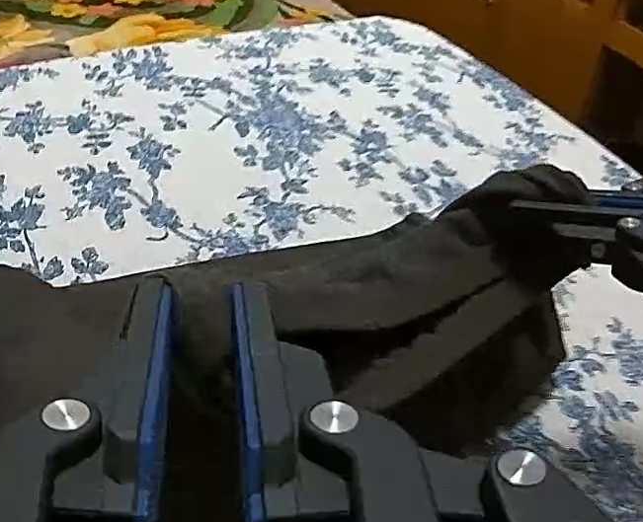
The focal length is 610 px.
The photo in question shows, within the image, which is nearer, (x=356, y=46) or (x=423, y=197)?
(x=423, y=197)

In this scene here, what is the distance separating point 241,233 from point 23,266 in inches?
4.26

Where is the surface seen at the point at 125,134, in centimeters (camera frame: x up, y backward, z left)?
(7.5, -34.7, 11.6)

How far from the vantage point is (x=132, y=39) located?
3.342 feet

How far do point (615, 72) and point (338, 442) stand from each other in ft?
4.970

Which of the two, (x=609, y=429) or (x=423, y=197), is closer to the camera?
(x=609, y=429)

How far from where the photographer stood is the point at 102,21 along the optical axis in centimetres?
105.1

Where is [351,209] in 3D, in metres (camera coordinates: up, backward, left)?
(0.027, -0.333, -0.016)

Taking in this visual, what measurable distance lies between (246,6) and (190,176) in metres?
1.008

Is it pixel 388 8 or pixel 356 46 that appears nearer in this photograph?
pixel 356 46

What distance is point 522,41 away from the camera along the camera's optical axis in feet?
4.694

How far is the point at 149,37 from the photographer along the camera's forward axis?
3.401 ft

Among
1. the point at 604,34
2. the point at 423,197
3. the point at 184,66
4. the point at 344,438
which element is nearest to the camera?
the point at 344,438

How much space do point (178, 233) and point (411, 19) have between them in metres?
1.618

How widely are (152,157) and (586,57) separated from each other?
1276 mm

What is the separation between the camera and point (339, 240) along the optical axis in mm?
310

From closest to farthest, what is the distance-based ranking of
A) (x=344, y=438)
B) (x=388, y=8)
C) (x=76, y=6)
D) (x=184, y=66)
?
1. (x=344, y=438)
2. (x=184, y=66)
3. (x=76, y=6)
4. (x=388, y=8)

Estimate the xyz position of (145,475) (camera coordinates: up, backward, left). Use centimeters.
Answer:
(-2.7, -7.1, 2.0)

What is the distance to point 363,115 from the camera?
1.341ft

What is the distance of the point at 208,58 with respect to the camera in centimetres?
43.4

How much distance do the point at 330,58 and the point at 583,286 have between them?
26.8cm

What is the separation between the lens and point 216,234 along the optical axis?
30.0 cm

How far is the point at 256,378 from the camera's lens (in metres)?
0.086
